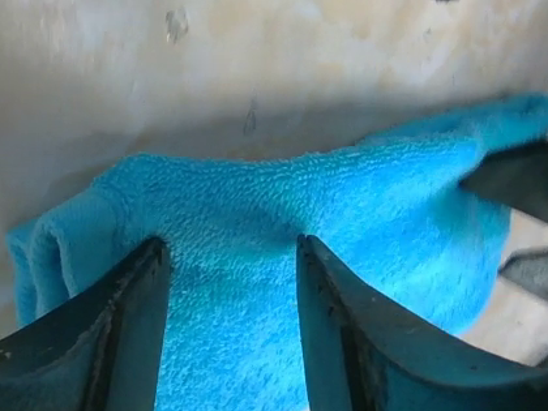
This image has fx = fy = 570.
> how far is it the surface at <69, 193> to the surface at <30, 58>
A) 6 centimetres B) 3 centimetres C) 11 centimetres
B
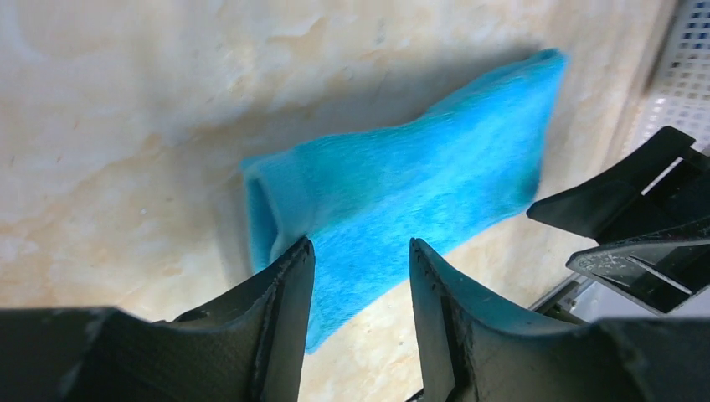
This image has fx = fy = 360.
> how far is it the surface at <650, 24> to the surface at <388, 234>
A) 41 centimetres B) 19 centimetres
A
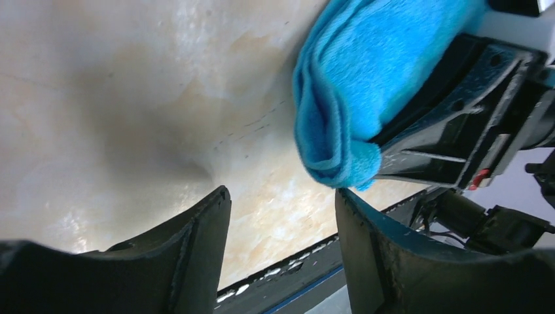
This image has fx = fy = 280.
> how far is it the surface at <302, 106> to the surface at <89, 122>
A) 28 centimetres B) 5 centimetres C) 16 centimetres D) 9 centimetres
D
